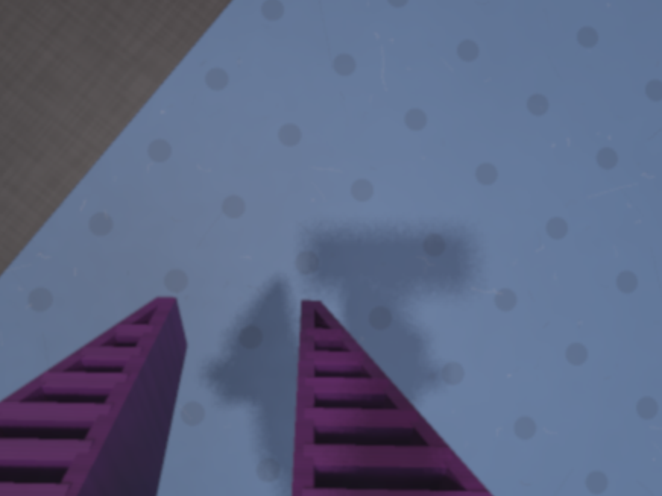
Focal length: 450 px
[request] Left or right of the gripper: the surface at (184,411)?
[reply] left
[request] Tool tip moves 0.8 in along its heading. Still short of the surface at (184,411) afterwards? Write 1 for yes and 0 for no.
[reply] 1
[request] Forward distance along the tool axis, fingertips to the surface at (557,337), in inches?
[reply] 2.9 in
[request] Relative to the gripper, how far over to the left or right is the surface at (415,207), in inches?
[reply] right by 2.5 in
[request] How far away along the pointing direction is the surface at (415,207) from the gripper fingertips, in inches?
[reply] 4.4 in
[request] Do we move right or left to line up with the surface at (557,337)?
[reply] right
